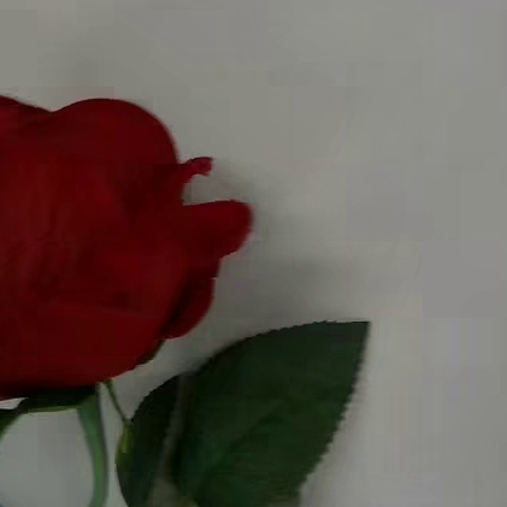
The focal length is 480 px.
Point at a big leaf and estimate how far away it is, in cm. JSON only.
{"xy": [230, 410], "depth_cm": 13.4}
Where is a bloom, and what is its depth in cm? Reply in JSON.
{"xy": [81, 241], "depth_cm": 8.8}
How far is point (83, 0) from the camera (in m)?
0.132
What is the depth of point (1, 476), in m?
0.172
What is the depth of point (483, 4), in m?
0.120
